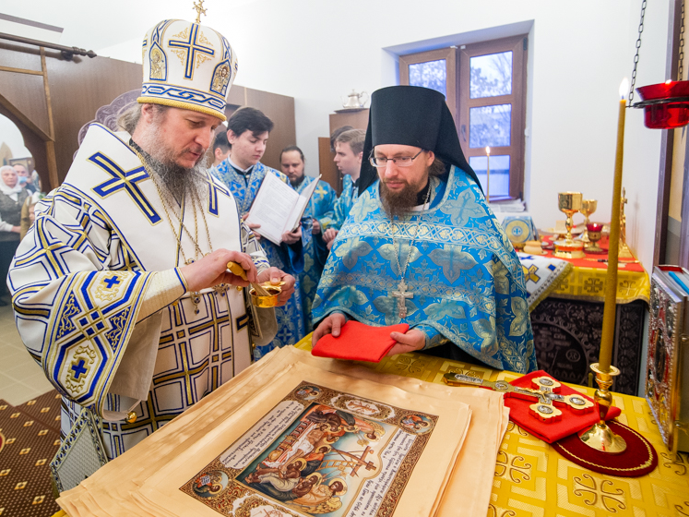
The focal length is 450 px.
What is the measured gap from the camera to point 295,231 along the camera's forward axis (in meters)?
3.84

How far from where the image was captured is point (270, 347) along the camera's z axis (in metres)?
3.63

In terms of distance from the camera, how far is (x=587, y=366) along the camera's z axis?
11.2 ft

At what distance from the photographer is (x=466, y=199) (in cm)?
198

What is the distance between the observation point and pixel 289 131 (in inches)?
276

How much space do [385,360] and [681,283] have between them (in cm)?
85

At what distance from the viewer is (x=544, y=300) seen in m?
3.49

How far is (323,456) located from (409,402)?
318mm

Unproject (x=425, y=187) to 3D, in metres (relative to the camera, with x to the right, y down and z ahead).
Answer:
(0.37, -0.32, 2.08)

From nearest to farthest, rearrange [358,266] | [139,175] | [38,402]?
1. [139,175]
2. [358,266]
3. [38,402]

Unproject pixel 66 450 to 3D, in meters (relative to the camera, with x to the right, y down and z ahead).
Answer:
(-1.01, 0.70, 1.58)

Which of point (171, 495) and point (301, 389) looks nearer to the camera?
point (171, 495)

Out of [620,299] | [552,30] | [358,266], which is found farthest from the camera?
[552,30]

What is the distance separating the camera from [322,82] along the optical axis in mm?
6719

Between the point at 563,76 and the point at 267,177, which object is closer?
the point at 267,177

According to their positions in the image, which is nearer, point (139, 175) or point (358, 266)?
point (139, 175)

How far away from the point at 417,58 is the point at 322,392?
5.87 m

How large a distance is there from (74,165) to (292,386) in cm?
113

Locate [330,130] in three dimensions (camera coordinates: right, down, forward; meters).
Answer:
(-0.21, -1.86, 6.54)

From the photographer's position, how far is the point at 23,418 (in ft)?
11.9

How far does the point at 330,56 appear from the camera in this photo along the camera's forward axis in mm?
6532

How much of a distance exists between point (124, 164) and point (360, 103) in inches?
200

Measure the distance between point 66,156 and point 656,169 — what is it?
15.0 ft
